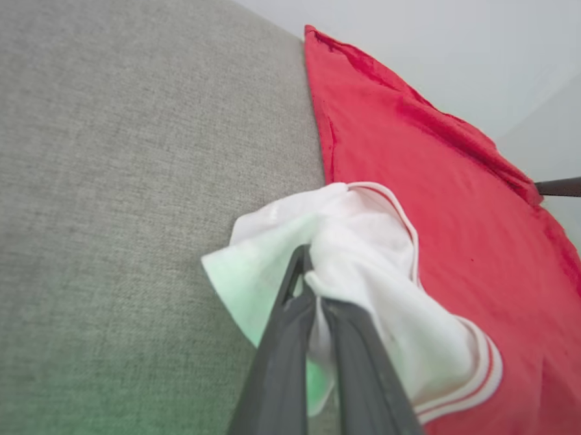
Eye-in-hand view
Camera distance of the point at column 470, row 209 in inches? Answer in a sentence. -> The camera is 10.4 in from the point at column 470, row 209.
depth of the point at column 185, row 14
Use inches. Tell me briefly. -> Maybe 9.1 in.
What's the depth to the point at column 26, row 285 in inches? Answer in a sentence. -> The point at column 26, row 285 sits about 4.3 in away.
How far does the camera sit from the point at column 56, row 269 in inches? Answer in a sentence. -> I'd say 4.5 in.
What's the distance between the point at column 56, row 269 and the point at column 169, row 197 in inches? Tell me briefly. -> About 1.9 in apart.
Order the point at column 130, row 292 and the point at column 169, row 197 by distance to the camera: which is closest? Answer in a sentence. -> I'd say the point at column 130, row 292.
